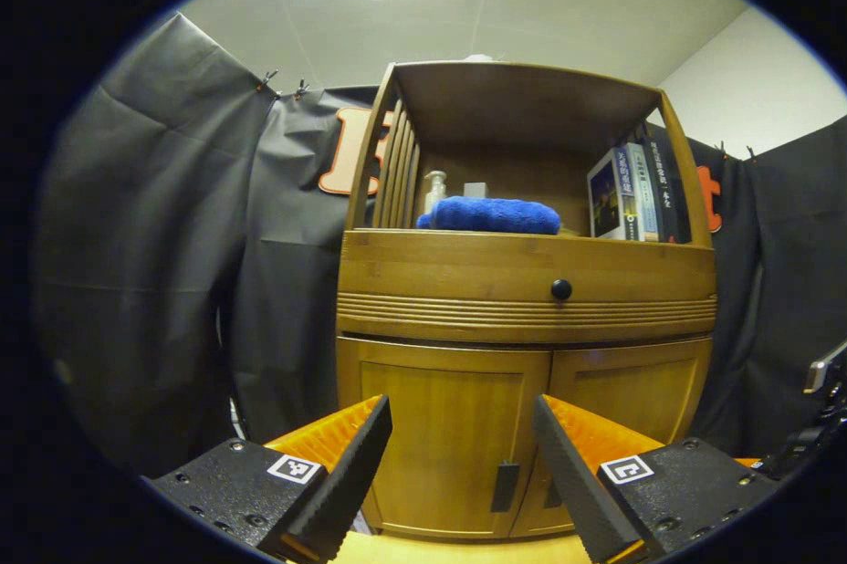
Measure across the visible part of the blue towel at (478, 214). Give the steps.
Physical size: about 16.8 cm
Edges: (432, 212), (559, 218)
Size in the image = sqrt((559 - 432)^2 + (218 - 212)^2) = 127 px
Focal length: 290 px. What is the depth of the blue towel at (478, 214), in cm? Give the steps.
Depth = focal length * physical size / size in the image = 290 * 16.8 / 127 = 38.4 cm
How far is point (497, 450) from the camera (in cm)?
32.3
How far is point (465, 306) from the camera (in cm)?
32.3
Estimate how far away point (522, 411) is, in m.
0.324
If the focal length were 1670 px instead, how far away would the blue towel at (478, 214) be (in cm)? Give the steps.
Depth = focal length * physical size / size in the image = 1670 * 16.8 / 127 = 220.9 cm
